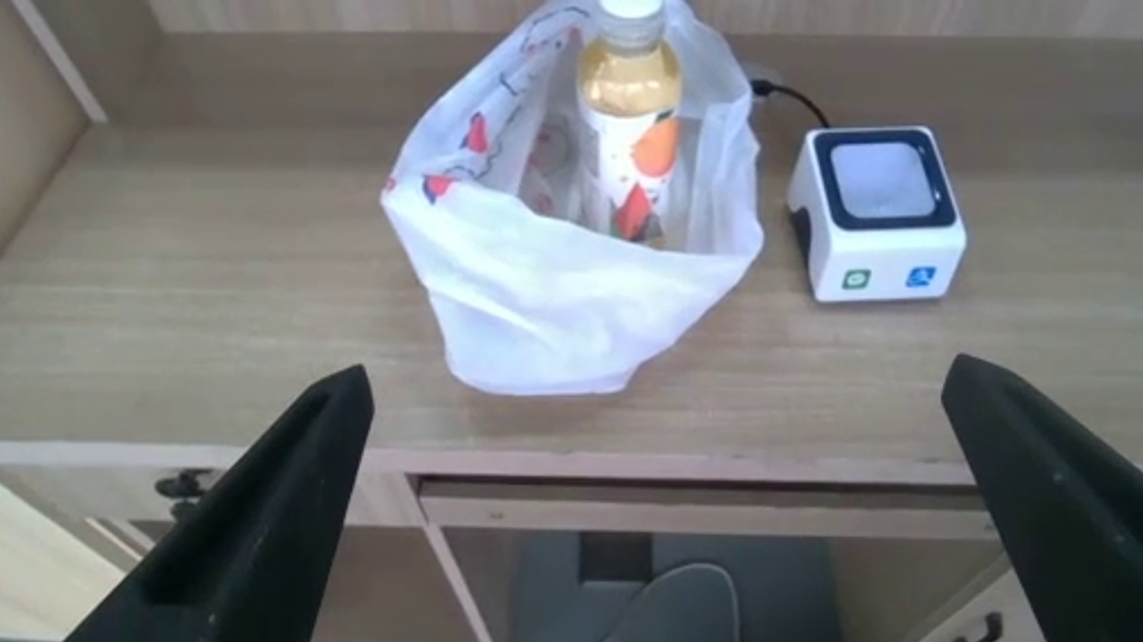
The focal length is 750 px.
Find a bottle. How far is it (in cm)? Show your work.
Position in the image: (627, 68)
Endpoints: (582, 124), (677, 124)
Span in pixels = 677 - 582 = 95 px
Real span: about 5.9 cm
Distance from the camera = focal length * real span / span in pixels = 750 * 5.9 / 95 = 46.6 cm
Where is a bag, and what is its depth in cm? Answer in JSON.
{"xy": [564, 301], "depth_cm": 43.3}
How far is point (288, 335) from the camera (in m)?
0.517
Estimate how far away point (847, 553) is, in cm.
110.5
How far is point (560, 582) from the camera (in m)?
1.161
